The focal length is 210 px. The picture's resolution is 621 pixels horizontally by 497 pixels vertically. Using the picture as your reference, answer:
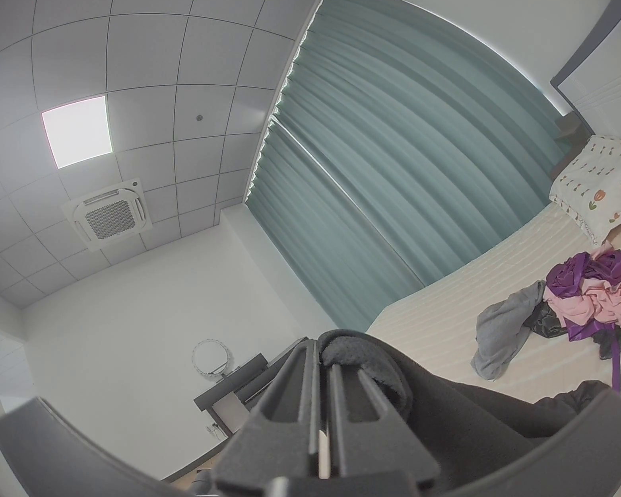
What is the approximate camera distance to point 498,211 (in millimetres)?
1129

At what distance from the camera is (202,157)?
2.152m

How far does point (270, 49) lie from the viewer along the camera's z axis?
4.909 feet

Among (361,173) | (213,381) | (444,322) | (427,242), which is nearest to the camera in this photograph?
(444,322)

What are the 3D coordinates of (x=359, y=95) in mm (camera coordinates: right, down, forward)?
(422, -1312, 1478)

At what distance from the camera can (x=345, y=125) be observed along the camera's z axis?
1698 millimetres

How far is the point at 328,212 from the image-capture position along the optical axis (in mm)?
2266

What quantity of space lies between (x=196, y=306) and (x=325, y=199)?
2.312m

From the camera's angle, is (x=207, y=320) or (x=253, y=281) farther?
(x=253, y=281)

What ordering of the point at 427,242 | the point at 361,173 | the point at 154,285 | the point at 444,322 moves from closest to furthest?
the point at 444,322
the point at 427,242
the point at 361,173
the point at 154,285

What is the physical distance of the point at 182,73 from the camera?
3.993 feet

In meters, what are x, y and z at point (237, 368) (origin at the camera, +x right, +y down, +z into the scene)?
(-0.971, 1.599, 2.470)

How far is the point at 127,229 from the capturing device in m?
2.123

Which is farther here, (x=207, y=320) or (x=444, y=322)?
(x=207, y=320)

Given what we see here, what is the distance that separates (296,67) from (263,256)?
2.558 meters

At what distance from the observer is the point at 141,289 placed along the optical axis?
245.5 cm

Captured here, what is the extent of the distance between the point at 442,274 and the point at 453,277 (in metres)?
0.529

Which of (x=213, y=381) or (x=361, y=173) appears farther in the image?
(x=213, y=381)

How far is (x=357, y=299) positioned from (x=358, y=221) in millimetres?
1012

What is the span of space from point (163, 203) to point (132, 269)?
1200mm

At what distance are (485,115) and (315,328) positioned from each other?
119.80 inches

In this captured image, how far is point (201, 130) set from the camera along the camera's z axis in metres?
1.850

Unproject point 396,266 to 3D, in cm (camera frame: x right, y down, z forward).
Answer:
(84.6, 18.7, 194.2)
